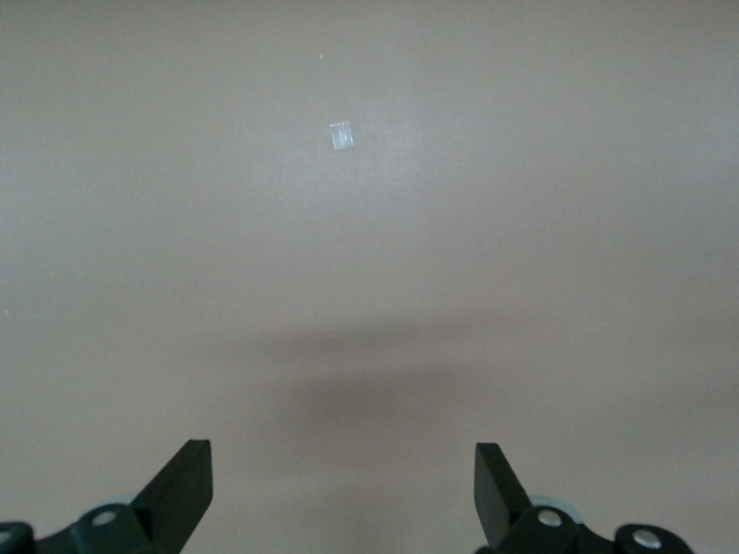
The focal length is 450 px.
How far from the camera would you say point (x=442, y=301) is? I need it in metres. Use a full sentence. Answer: In camera coordinates, point (x=442, y=301) has a depth of 0.560m.
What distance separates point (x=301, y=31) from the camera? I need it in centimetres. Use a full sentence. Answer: Point (x=301, y=31) lies at roughly 52.0cm from the camera.
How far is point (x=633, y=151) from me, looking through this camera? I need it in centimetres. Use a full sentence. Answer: The range from the camera to point (x=633, y=151) is 53.8cm.
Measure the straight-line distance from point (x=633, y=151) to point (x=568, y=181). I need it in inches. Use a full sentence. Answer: Point (x=633, y=151) and point (x=568, y=181) sit about 3.4in from each other.
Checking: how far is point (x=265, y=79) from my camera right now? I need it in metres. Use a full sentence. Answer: Point (x=265, y=79) appears at a camera distance of 0.526m.
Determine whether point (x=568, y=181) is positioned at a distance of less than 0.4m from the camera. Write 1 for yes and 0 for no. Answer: 0
